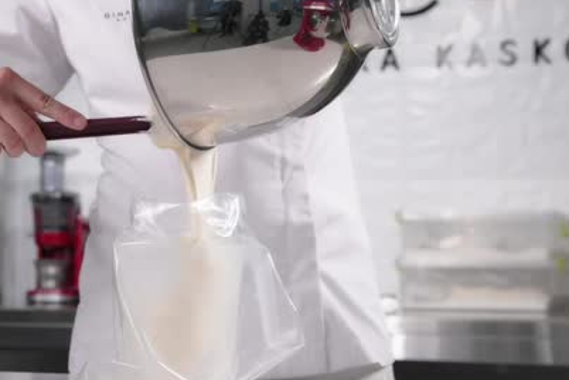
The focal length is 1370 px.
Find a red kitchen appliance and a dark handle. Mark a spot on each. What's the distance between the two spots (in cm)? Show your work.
Red kitchen appliance: at (57, 236), depth ≈ 318.8 cm
Dark handle: at (98, 128), depth ≈ 150.1 cm
Difference across the image ≈ 24.8 cm
Depth difference = 318.8 - 150.1 = 168.7 cm
Distance = √(difference across the image² + depth difference²) = √(24.8² + 168.7²) = 170.5 cm
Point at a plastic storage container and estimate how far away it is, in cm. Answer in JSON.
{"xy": [481, 260], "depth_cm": 288.6}
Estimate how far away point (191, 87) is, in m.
1.477
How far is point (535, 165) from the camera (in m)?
3.196
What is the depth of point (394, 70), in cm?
329.4
